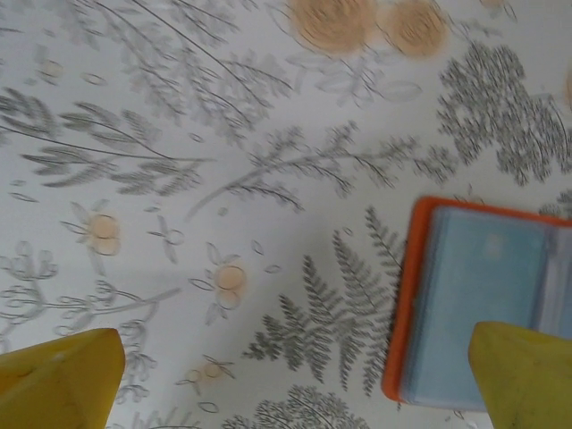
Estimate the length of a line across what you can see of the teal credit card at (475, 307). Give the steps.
True size ≈ 9.5 cm
Opposite edges: (456, 408), (494, 215)
Apparent size = sqrt((494 - 456)^2 + (408 - 215)^2) = 197 px
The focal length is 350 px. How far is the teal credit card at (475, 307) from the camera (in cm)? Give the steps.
Distance = focal length * true size / apparent size = 350 * 9.5 / 197 = 16.9 cm
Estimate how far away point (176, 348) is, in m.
0.155
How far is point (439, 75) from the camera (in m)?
0.166
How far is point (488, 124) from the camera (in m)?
0.171
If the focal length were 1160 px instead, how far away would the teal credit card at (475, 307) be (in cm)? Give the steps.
Distance = focal length * true size / apparent size = 1160 * 9.5 / 197 = 55.9 cm
